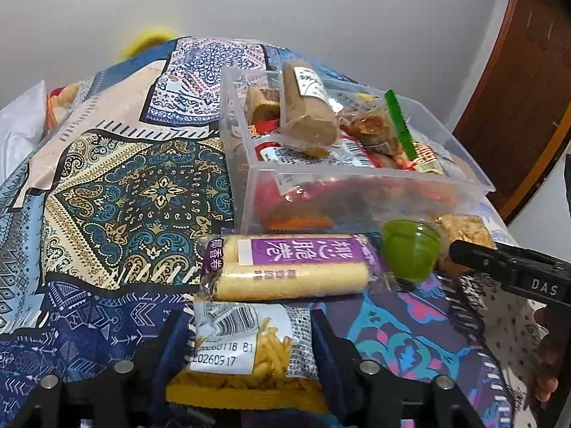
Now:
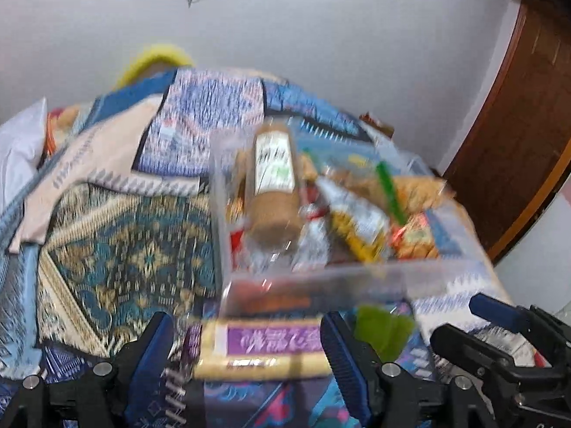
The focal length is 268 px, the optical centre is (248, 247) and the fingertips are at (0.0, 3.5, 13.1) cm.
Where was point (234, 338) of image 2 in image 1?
[259, 249]
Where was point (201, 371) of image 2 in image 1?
[225, 285]
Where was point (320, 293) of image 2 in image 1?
[346, 204]
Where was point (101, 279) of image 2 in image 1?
[111, 216]
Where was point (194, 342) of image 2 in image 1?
[216, 255]
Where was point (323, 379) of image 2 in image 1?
[356, 296]
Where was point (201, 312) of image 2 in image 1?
[220, 236]
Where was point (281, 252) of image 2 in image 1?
[310, 161]
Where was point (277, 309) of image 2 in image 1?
[299, 228]
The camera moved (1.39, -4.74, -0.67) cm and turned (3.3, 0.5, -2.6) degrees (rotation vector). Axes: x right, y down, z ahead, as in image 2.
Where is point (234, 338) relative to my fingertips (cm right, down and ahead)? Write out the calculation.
Same point in image 1: (259, 249)
Lens distortion: small
Corrected for the turn = (259, 249) rotated by (-3.3, -0.5, 2.6) degrees = (256, 265)
Parallax in y = 265 - 338 = -73 px
Pixels from centre = 265 - 247 = 18 px
Depth = (focal length * move down - pixels from centre * move ahead) / parallax = (268 * (-4.74) - 18 * (-0.67)) / (-73) = (-1270.32 - (-12.06)) / (-73) = -1258.26 / (-73) = 17.2 cm
Right of the camera: about -1.0 cm
Down from the camera: about 6.1 cm
Offset = (right, down, depth) - fingertips = (-1.0, 6.1, 17.2) - (0.0, 3.5, 13.1) = (-1.0, 2.6, 4.1) cm
If I closed now, would that point be between the fingertips? no
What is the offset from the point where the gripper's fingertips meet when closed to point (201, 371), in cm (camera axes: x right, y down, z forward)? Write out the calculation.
Same point in image 1: (225, 285)
Lens distortion: too large to triangulate
Estimated depth: about 15.0 cm
Right of the camera: about -2.8 cm
Down from the camera: about 7.6 cm
Offset = (right, down, depth) - fingertips = (-2.8, 7.6, 15.0) - (0.0, 3.5, 13.1) = (-2.8, 4.1, 1.9) cm
If I closed now, would that point be between the fingertips? no
